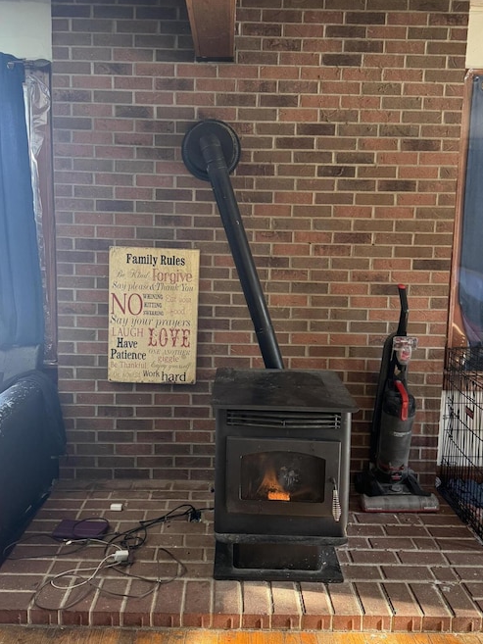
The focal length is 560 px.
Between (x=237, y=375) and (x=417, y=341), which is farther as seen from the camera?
(x=417, y=341)

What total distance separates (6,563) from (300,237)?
6.55 ft

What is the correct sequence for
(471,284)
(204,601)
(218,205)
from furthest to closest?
(471,284), (218,205), (204,601)

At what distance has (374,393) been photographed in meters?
3.02

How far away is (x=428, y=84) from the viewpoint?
9.22ft

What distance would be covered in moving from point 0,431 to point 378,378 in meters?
1.86

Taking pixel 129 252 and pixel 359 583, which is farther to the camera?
pixel 129 252

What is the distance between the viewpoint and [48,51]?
2.89m

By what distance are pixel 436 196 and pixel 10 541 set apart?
262 centimetres

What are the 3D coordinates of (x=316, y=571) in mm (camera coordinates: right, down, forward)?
(301, 999, 2270)

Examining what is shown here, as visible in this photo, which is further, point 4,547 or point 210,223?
point 210,223

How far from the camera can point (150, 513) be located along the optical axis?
107 inches

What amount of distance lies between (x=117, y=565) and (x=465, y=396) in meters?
1.92

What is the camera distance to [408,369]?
2.94m

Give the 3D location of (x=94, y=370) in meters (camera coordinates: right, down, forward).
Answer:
(-0.79, 0.26, 2.98)

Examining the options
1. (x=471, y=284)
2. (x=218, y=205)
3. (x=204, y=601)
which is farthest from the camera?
(x=471, y=284)

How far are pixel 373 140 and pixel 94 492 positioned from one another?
2317 millimetres

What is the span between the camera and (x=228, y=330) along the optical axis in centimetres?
297

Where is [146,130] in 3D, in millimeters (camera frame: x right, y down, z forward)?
(-488, -981, 2824)

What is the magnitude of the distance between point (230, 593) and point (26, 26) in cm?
290

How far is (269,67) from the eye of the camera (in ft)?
9.12

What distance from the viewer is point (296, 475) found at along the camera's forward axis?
7.20 feet

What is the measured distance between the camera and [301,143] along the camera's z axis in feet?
9.30
